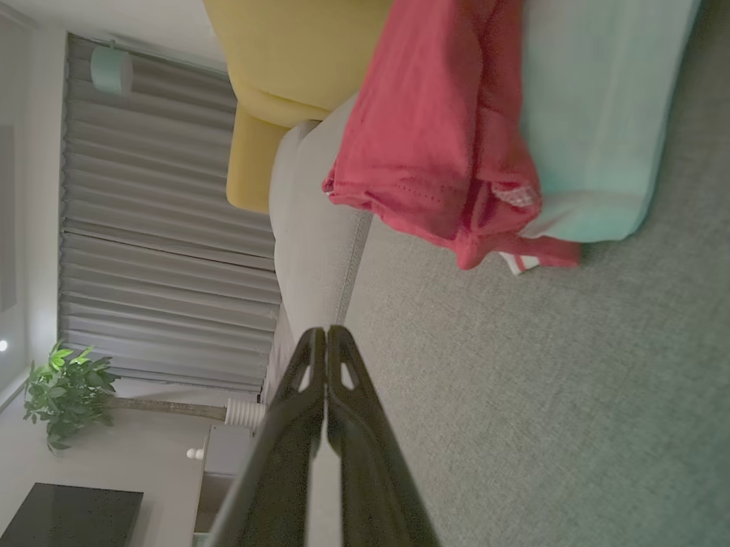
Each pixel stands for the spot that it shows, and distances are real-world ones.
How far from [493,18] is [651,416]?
13.7cm

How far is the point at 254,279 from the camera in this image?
374.7 cm

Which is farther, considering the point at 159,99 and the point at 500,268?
the point at 159,99

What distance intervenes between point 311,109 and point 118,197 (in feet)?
8.352

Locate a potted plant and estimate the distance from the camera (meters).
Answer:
(67, 390), 2.748 meters

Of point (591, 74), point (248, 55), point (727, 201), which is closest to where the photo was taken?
point (727, 201)

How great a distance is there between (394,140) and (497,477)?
14.5 cm

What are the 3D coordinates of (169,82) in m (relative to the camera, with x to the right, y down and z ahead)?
(-1.569, -1.538, 3.163)

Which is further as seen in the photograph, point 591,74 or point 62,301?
point 62,301

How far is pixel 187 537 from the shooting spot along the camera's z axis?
2359 mm

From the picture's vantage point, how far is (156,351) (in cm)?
371.4

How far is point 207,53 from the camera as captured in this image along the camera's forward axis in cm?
262.1

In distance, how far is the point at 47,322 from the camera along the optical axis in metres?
3.367

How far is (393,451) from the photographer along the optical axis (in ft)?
0.216

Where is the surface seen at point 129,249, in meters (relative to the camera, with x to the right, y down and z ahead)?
(-2.113, -0.219, 3.410)

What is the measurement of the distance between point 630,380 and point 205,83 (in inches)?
147.33

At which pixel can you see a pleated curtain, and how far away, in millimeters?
[160,226], 3428 millimeters

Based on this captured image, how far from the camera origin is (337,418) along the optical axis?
74 mm

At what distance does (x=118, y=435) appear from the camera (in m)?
3.005
